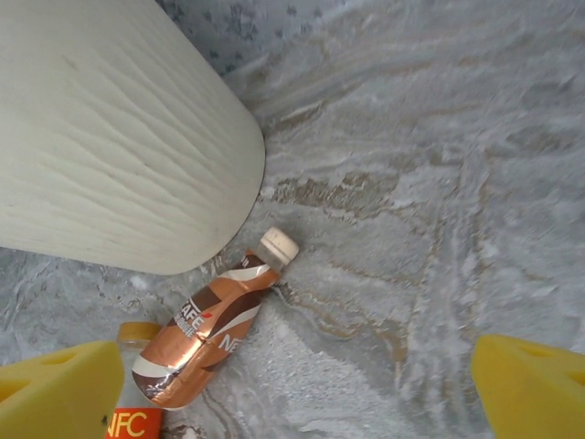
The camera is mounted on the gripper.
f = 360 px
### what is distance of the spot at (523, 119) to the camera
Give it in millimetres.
About 262 millimetres.

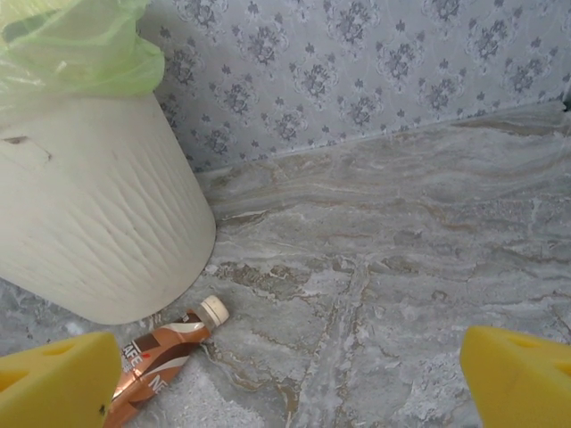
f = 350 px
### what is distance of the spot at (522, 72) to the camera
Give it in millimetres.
About 483 millimetres.

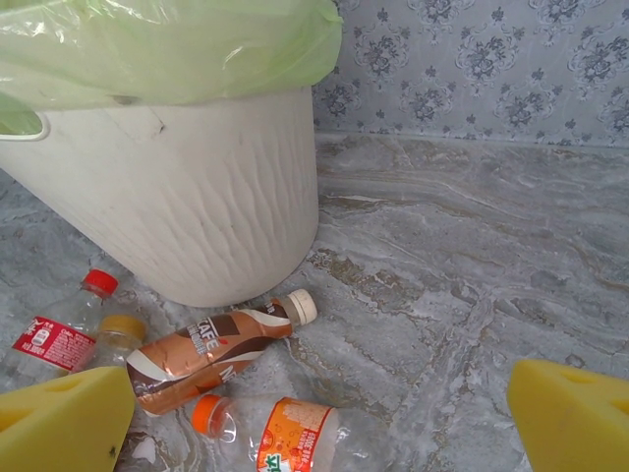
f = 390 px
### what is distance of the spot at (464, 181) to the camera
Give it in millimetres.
About 453 millimetres.

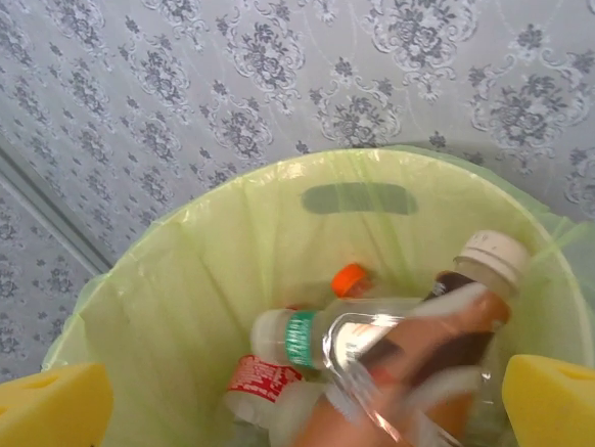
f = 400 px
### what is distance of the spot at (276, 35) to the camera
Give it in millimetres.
About 285 millimetres.

